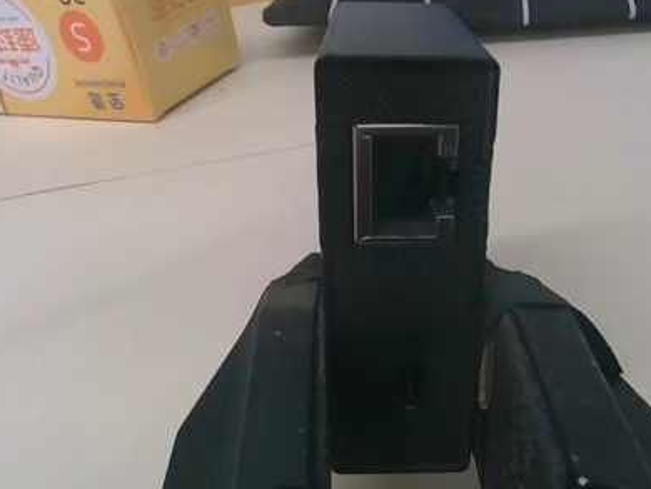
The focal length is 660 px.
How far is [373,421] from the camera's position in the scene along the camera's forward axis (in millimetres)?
86

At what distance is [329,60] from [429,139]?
0.046 ft

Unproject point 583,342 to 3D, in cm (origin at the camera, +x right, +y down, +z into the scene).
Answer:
(2.7, 1.0, 6.9)

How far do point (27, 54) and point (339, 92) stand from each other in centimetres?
25.7

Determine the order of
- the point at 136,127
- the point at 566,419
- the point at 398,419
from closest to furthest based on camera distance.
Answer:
1. the point at 566,419
2. the point at 398,419
3. the point at 136,127

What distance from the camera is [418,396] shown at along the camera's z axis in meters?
0.08

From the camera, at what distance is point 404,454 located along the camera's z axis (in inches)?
3.44

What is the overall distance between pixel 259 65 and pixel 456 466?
265mm

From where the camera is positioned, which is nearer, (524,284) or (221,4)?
(524,284)

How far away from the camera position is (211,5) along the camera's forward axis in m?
0.29

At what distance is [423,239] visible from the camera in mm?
76

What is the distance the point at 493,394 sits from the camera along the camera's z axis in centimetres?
7.7

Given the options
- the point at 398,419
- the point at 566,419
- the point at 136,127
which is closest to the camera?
the point at 566,419

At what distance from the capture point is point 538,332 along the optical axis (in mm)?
70

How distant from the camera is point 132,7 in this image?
255 mm

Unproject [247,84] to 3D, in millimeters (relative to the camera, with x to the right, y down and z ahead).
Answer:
(-35, -73, 299)

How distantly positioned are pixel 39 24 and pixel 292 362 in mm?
257

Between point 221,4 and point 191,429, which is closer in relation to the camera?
point 191,429

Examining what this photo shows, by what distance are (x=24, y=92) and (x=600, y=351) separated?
0.30m

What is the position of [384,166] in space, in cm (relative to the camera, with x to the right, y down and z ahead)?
(0.7, -0.9, 7.4)

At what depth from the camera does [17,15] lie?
274mm

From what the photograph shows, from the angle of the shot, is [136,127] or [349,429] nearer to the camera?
[349,429]
